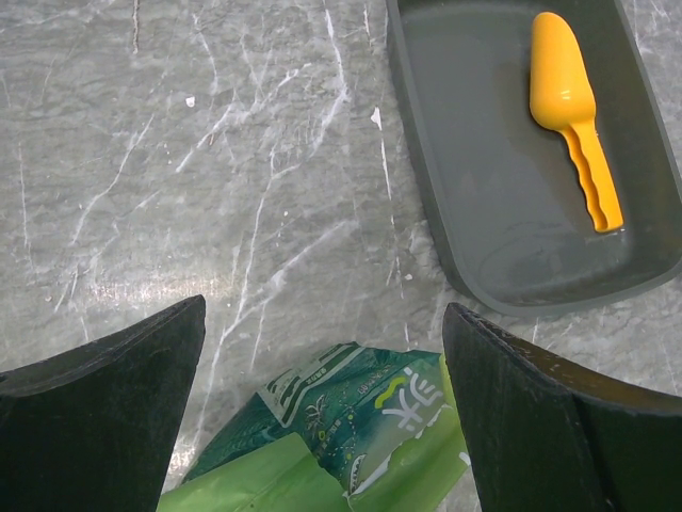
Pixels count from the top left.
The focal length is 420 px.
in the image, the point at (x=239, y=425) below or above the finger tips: Below.
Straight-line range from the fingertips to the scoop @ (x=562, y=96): 38 cm.
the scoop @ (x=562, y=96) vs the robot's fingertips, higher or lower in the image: Higher.
